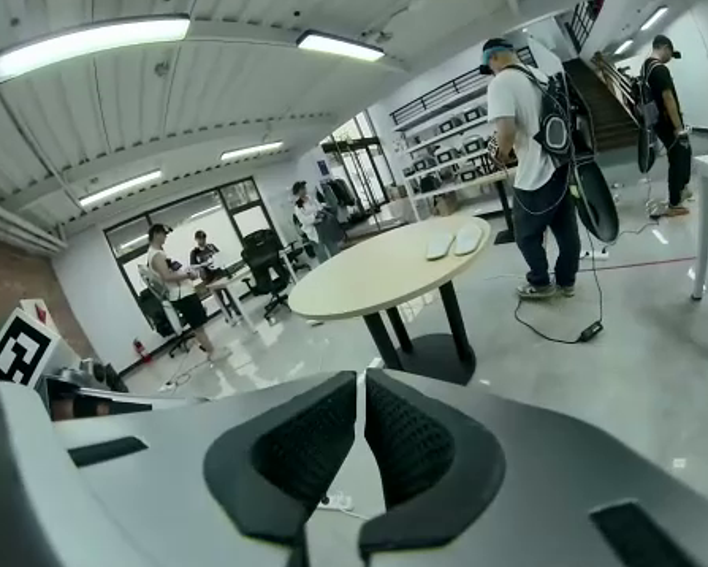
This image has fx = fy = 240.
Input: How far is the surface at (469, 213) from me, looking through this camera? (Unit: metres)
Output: around 4.028 m
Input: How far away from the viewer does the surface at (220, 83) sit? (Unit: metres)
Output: around 2.411 m
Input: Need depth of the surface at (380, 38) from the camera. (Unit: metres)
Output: around 2.151 m
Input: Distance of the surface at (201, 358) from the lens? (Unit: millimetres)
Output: around 3633 mm
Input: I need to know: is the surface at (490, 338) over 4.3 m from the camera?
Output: no
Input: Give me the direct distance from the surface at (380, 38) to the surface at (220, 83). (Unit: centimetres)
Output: around 227.8 cm
